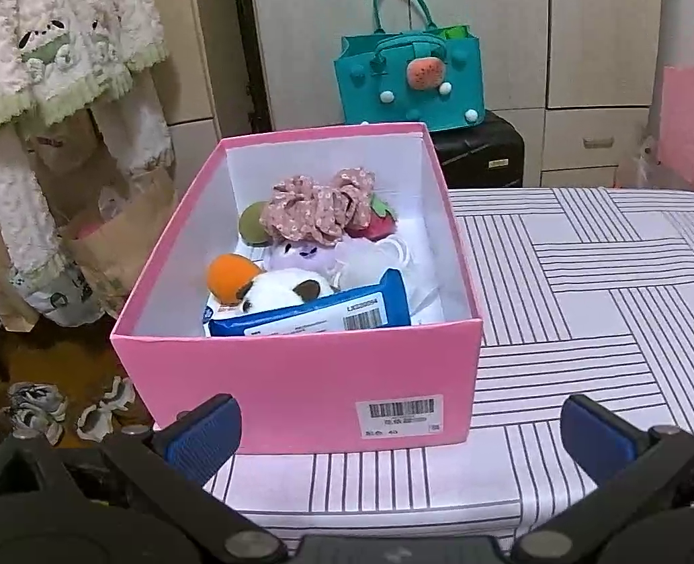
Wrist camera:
nearer the camera? the barcode label located at (316, 317) or the pink floral scrunchie located at (320, 202)
A. the barcode label B. the pink floral scrunchie
Answer: A.
which one closer to camera, the open box located at (296, 379) or the table located at (625, 298)?
A. the table B. the open box
Answer: B.
Give me the depth of pixel (660, 8).
A. 198.4 centimetres B. 50.6 centimetres C. 392.9 centimetres D. 100.2 centimetres
Answer: D.
which one closer to camera, pixel (260, 286) or pixel (84, 233)?
A. pixel (260, 286) B. pixel (84, 233)
Answer: A.
Of pixel (482, 268) and pixel (3, 362), which has the smaller depth?
A. pixel (3, 362) B. pixel (482, 268)
Answer: B.
I'd like to know how much farther pixel (19, 393) is than pixel (284, 344) from where the camera is.
A. 153.9 centimetres B. 92.8 centimetres
Answer: B.
